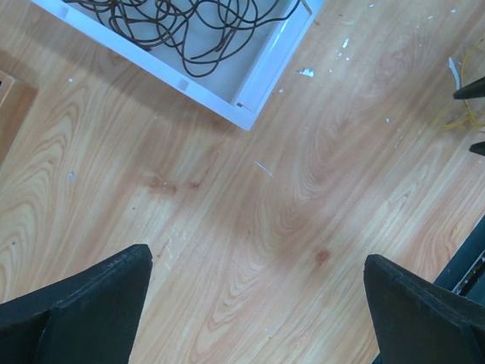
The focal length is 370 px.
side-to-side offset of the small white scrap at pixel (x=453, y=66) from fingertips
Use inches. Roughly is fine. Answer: Right by 7in
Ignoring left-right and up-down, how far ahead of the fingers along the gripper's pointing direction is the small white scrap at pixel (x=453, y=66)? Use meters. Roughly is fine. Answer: Roughly 0.24m
